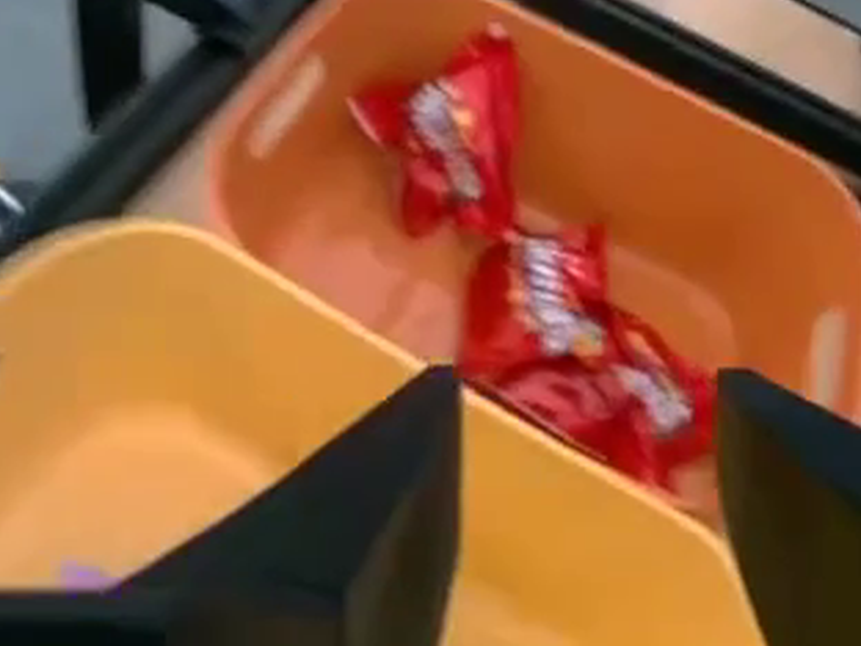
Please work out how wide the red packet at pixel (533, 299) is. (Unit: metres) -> 0.049m
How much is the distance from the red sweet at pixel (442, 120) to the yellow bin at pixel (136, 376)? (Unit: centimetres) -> 13.5cm
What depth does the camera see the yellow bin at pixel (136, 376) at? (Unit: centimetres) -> 25.6cm
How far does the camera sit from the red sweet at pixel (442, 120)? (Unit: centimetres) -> 32.5cm
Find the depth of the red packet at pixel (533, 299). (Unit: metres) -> 0.319m
